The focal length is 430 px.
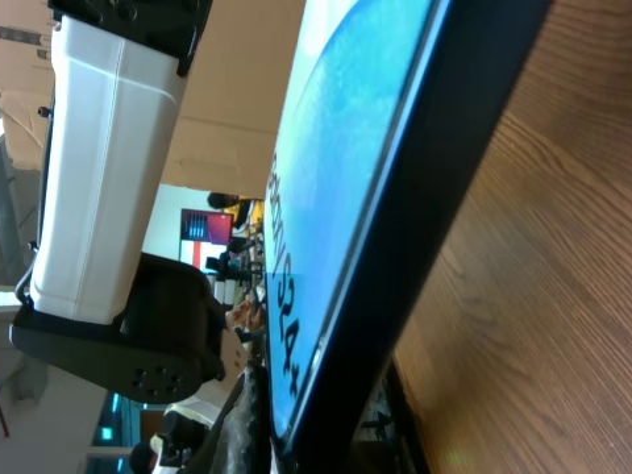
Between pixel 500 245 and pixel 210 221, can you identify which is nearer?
pixel 500 245

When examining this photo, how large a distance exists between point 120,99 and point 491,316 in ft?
1.183

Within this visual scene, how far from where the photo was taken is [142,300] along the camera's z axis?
1.176 ft

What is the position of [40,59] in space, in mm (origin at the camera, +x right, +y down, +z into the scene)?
(-511, -329, 757)

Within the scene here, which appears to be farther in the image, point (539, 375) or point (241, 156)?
point (241, 156)

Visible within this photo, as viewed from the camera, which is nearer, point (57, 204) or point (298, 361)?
point (298, 361)

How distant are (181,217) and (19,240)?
1.803 meters

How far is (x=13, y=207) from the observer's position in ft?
12.703

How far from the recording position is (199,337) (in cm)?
37.7

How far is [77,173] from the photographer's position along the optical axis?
0.829 ft

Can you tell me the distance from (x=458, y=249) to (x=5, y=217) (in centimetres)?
450.9

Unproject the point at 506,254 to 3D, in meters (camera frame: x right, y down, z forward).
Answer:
(0.175, 0.016, 0.403)

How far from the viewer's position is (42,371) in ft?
14.020

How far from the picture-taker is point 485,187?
0.447 metres

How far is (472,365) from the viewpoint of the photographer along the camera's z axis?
42.9cm

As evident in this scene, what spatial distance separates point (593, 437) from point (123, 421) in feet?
16.236

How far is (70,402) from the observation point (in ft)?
13.988

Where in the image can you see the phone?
[357,171]
